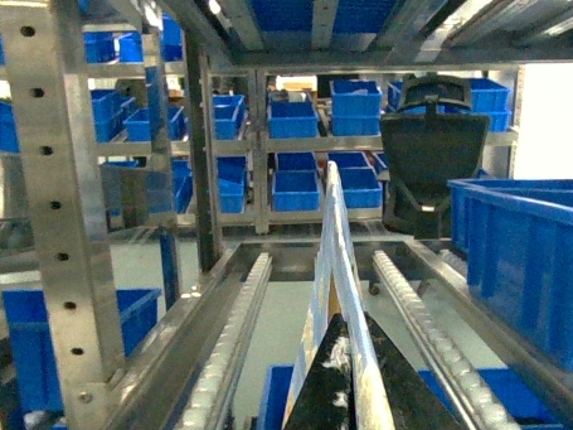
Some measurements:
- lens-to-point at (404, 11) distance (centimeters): 85.4
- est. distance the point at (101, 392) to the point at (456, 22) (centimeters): 92.3
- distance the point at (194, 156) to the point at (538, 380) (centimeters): 76.0
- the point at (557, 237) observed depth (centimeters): 53.0
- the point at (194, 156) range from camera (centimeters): 106.3
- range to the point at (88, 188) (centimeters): 47.8
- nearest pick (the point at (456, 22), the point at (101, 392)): point at (101, 392)
